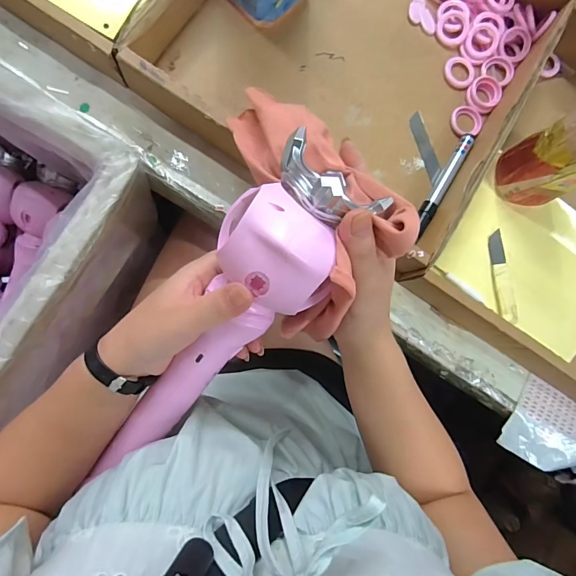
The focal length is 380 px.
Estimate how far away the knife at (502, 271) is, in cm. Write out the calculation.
Edges: (495, 229), (513, 324)
Real span across the view ≈ 10.8 cm
Span in pixels = √((513 - 495)² + (324 - 229)²) = 97 px
Depth = focal length × real span / span in pixels = 380 × 10.8 / 97 = 42.3 cm
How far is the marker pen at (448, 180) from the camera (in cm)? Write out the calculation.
Edges: (474, 136), (417, 240)
Real span across the view ≈ 13.1 cm
Span in pixels = √((474 - 417)² + (240 - 136)²) = 119 px
Depth = focal length × real span / span in pixels = 380 × 13.1 / 119 = 41.8 cm
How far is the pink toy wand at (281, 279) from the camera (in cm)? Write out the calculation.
Edges: (334, 170), (85, 482)
Real span across the view ≈ 29.7 cm
Span in pixels = √((334 - 85)² + (482 - 170)²) = 399 px
Depth = focal length × real span / span in pixels = 380 × 29.7 / 399 = 28.3 cm
